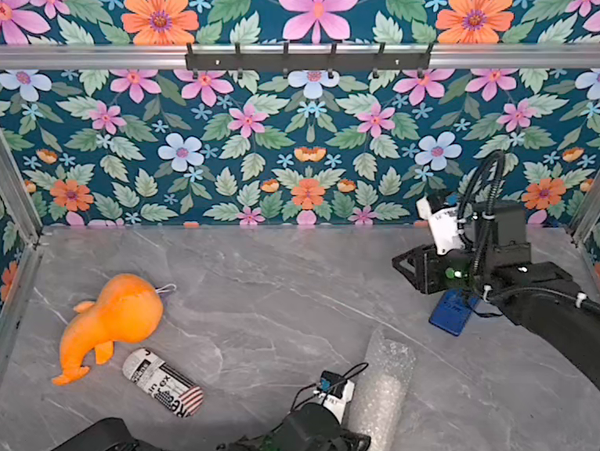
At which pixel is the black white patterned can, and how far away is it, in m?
(154, 376), 0.967 m
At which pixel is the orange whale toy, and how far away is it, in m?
(130, 310), 1.012 m
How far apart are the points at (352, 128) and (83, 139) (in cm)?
51.3
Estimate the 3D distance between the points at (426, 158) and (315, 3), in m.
0.39
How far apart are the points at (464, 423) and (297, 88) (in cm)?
64.2
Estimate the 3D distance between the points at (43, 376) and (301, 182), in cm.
61.2
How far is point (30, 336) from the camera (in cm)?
106.4
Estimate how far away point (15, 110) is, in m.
1.04
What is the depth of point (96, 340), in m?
1.01
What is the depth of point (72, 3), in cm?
89.4
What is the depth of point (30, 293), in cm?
114.8
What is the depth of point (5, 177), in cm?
113.5
